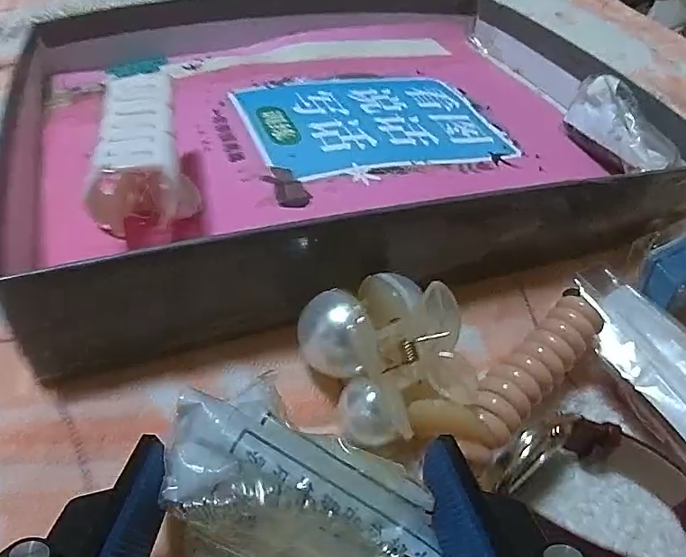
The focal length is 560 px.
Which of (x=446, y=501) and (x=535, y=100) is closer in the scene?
(x=446, y=501)

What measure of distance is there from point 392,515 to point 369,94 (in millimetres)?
223

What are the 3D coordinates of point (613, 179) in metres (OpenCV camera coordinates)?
(0.096, -0.036, 0.178)

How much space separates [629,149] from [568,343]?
0.453 feet

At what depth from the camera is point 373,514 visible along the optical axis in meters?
0.10

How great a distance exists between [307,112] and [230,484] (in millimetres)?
190

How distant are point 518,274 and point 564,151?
0.11 metres

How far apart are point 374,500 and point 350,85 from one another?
230mm

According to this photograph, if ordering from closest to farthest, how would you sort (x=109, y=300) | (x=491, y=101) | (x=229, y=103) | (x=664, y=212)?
(x=109, y=300)
(x=664, y=212)
(x=229, y=103)
(x=491, y=101)

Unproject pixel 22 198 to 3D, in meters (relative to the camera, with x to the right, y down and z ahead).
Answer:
(-0.111, -0.030, 0.170)

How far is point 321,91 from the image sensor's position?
271 mm

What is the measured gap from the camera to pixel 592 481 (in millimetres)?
146

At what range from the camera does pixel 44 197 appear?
195 mm

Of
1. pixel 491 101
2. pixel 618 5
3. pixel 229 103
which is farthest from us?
pixel 618 5

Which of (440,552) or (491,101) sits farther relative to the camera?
(491,101)

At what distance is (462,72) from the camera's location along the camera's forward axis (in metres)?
0.33

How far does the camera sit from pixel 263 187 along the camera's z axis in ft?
0.69

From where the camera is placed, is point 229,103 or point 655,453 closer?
point 655,453

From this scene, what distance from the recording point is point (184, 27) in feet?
0.98

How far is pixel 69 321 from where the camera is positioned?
0.417 feet

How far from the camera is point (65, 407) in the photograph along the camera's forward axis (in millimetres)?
134

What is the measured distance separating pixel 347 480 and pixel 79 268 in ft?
0.25

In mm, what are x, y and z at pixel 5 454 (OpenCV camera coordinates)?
(-88, 45, 120)
